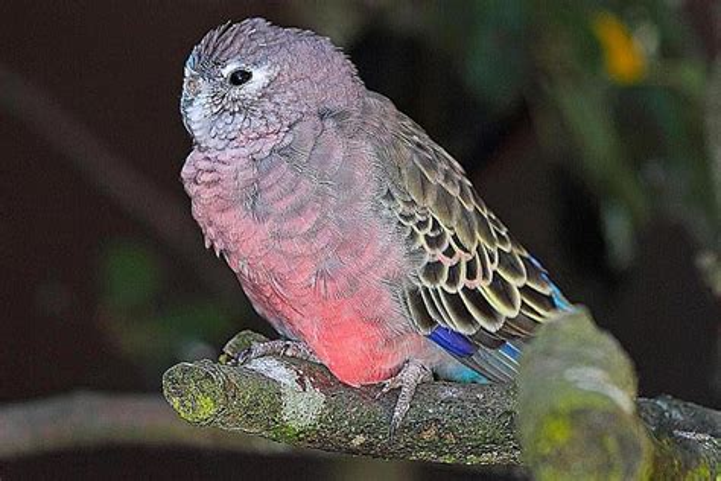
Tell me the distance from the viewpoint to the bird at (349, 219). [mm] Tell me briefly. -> The bird at (349, 219) lies at roughly 461 millimeters from the camera.
